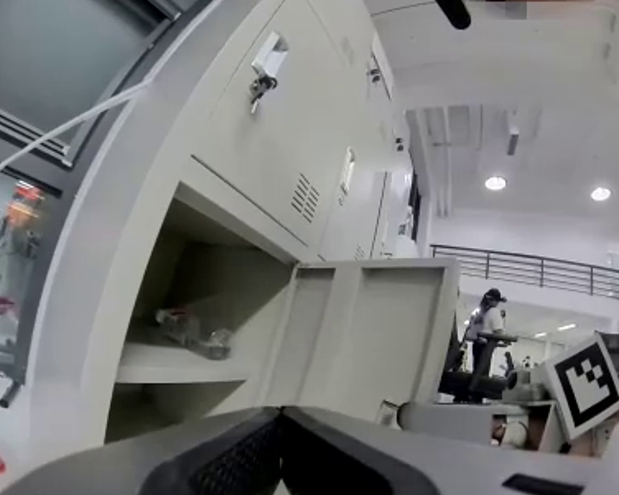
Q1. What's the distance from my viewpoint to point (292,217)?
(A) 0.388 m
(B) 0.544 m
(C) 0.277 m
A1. A

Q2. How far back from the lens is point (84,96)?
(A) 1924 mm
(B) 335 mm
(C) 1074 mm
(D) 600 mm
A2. D

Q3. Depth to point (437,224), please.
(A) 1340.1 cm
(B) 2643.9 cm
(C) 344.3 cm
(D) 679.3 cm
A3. D

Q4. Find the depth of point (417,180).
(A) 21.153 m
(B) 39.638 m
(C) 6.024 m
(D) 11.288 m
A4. C

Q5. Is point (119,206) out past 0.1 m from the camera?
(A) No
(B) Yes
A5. B

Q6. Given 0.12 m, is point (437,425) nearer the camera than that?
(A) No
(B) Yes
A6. A

